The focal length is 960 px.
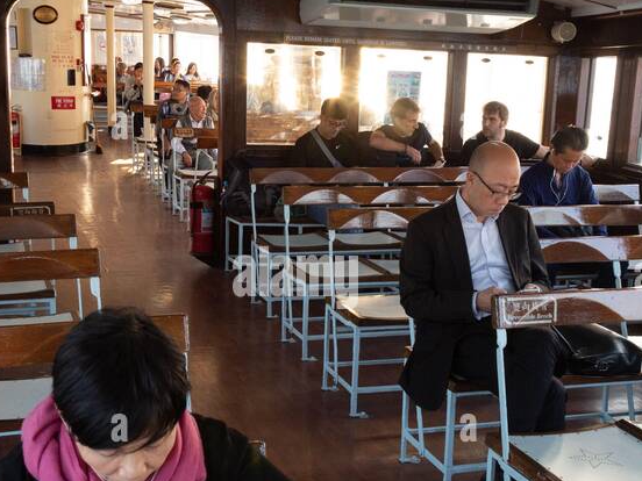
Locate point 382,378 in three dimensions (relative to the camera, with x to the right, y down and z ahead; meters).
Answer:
(0.37, 0.83, 5.76)

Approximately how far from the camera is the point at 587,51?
9.21 metres

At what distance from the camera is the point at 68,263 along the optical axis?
412cm

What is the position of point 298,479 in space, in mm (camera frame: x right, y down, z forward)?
(-100, 1061, 4194)

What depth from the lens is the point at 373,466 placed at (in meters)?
4.40

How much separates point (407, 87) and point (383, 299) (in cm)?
481

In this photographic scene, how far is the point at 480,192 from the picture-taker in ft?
12.9

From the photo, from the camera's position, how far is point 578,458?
10.2 ft

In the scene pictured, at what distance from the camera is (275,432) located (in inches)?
188

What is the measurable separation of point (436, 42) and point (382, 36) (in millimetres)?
559

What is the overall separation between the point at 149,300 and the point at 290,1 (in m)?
3.12

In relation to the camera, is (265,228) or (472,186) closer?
(472,186)

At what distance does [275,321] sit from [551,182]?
7.07ft

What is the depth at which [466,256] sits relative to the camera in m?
3.97

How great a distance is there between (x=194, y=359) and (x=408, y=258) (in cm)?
237

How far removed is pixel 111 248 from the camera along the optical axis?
9.42 metres

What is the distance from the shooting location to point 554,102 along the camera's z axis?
31.3ft

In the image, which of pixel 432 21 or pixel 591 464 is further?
pixel 432 21

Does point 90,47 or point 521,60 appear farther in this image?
point 90,47

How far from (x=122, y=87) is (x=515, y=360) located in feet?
74.3

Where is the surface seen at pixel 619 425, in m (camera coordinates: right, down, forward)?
(1.06, 0.66, 3.39)

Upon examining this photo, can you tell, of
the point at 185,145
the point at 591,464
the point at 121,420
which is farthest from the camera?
the point at 185,145

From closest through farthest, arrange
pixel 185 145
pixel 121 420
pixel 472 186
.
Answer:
pixel 121 420
pixel 472 186
pixel 185 145
